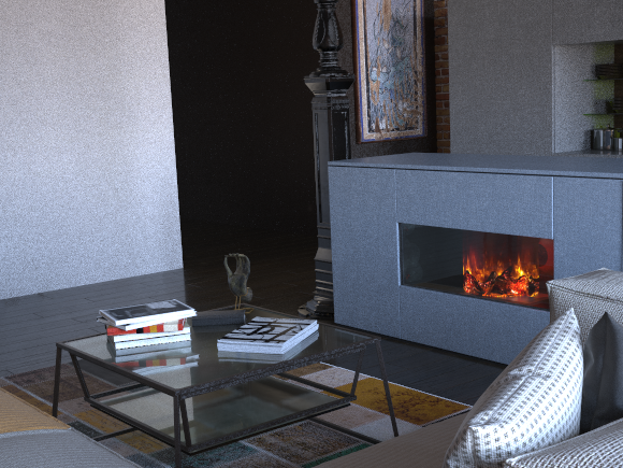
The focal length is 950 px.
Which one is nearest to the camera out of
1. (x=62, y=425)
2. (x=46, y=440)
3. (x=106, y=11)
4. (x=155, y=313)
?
(x=46, y=440)

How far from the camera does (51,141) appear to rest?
6075 mm

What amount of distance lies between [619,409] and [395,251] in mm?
2822

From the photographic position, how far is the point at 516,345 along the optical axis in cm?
396

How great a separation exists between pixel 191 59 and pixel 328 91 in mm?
4408

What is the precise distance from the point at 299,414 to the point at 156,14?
424 centimetres

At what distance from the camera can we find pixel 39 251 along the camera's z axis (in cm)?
609

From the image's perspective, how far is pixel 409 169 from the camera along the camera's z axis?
433 centimetres

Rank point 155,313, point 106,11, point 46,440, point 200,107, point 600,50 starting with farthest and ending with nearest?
point 200,107, point 600,50, point 106,11, point 155,313, point 46,440

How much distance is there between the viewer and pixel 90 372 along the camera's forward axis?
4199 mm

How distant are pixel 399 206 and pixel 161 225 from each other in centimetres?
266

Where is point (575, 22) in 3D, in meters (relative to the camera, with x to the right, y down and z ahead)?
(1.71, -1.37, 6.23)

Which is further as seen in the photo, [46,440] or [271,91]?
[271,91]

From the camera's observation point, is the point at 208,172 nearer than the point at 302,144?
No

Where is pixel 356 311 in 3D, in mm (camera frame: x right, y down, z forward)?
(222, 386, 4741)

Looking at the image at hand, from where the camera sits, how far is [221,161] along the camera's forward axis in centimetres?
894

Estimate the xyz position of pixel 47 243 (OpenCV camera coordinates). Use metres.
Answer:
(-1.69, 0.06, 6.12)

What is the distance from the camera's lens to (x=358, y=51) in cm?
756

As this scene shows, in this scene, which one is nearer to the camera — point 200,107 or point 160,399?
point 160,399

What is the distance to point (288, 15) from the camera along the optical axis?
788cm

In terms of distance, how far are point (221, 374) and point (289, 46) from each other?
18.3ft

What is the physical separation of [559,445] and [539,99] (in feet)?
17.6

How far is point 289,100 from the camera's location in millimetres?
8023
